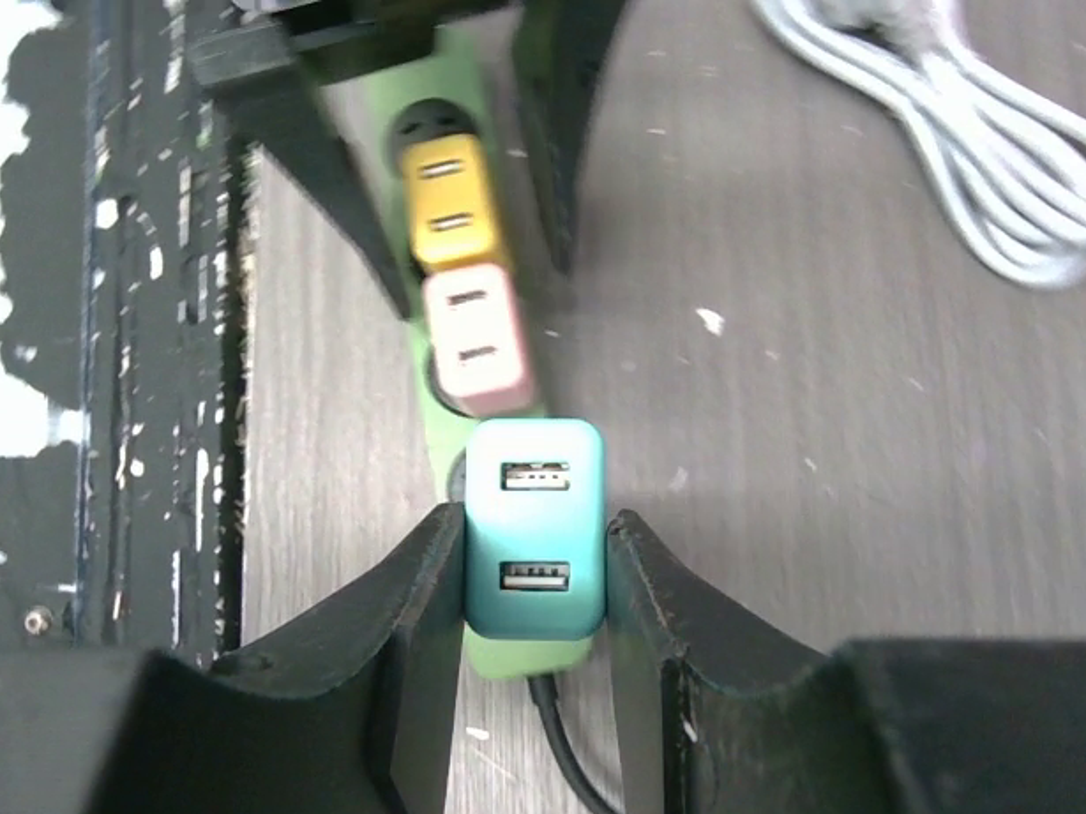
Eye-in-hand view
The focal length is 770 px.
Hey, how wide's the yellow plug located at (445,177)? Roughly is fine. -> A grasp on the yellow plug located at (445,177) requires a jaw opening of about 1 inch.
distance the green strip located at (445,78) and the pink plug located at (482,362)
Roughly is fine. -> The distance of the green strip located at (445,78) from the pink plug located at (482,362) is about 5 inches.
